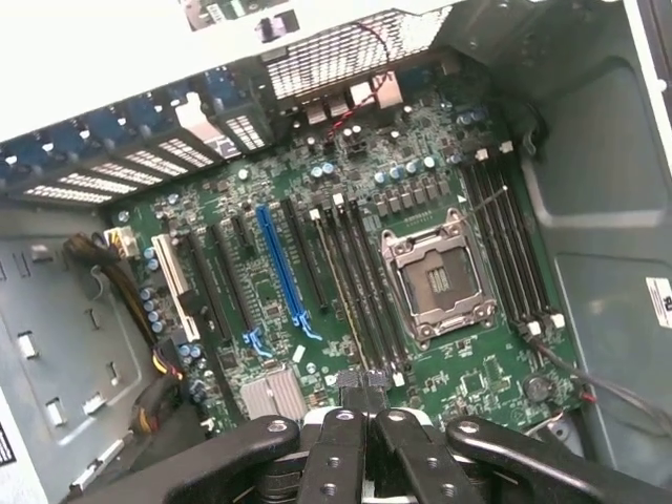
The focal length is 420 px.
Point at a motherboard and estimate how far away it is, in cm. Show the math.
Location: (374, 244)
Edges: (182, 361), (534, 224)
Size in the image = √((534 - 182)² + (361 - 224)²) = 378 px
Real size ≈ 30.3 cm
Distance from the camera = focal length · real size / size in the image = 420 · 30.3 / 378 = 33.7 cm
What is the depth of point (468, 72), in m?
0.328
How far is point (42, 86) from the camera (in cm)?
17.4
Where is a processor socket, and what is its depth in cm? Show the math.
Location: (442, 288)
Edges: (422, 231), (455, 328)
Size in the image = √((455 - 422)² + (328 - 231)²) = 102 px
Real size ≈ 8.3 cm
Distance from the camera = focal length · real size / size in the image = 420 · 8.3 / 102 = 34.2 cm
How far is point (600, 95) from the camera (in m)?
0.230
